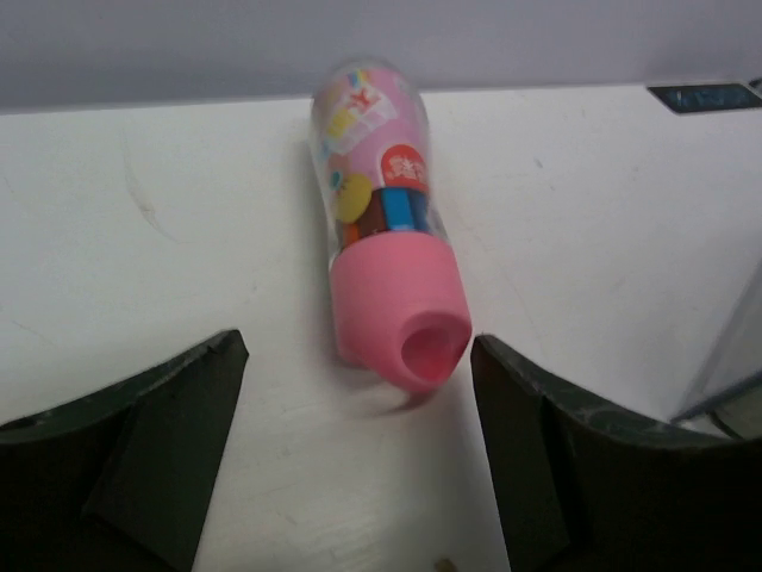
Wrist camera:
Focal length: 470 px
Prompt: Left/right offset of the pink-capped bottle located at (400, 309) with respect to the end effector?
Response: right: 0.5 inches

